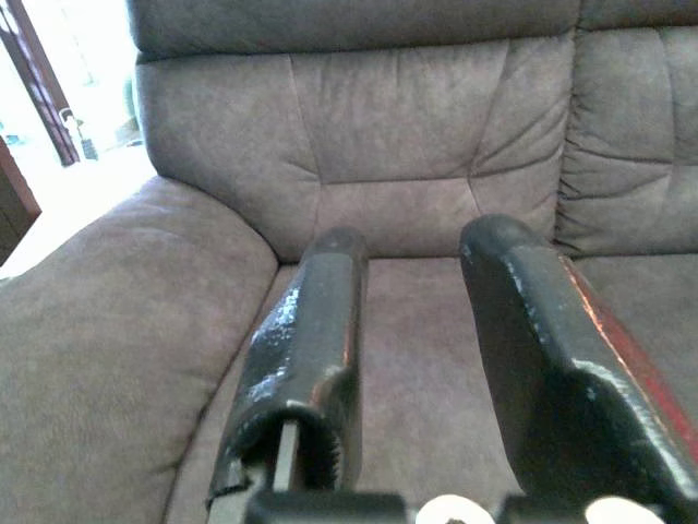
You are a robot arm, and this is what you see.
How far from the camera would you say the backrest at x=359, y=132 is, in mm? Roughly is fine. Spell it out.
Six hundred fifty-five millimetres.
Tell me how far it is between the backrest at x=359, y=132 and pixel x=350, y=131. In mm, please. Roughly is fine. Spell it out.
Thirteen millimetres.
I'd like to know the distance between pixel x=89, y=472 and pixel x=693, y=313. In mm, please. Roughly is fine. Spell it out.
Six hundred sixty-five millimetres.
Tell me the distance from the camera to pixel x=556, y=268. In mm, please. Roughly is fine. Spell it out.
Sixty-nine millimetres.
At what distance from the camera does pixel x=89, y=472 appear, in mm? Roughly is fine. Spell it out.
Three hundred fifty-one millimetres.
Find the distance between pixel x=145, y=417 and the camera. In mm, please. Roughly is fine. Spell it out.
Four hundred six millimetres.
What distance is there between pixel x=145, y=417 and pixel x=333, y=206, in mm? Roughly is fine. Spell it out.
Three hundred ninety-two millimetres.
